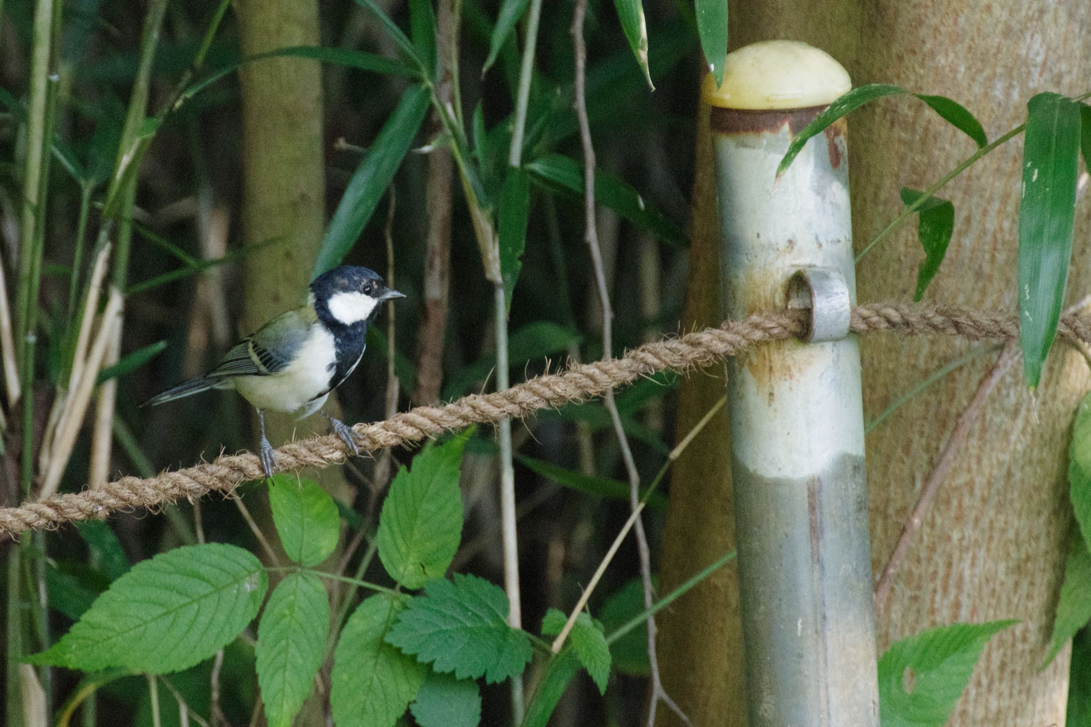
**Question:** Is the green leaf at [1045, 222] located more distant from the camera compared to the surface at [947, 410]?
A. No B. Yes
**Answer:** A.

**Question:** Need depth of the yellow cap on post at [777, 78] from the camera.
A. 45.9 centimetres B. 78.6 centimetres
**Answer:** B.

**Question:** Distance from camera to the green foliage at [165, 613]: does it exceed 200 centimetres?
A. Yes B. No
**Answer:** B.

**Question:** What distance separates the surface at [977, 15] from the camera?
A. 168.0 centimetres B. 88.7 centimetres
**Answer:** B.

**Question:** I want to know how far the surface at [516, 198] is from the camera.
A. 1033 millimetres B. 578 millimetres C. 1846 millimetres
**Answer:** A.

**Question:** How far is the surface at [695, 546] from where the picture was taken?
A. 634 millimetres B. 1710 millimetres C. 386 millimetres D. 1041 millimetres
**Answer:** D.

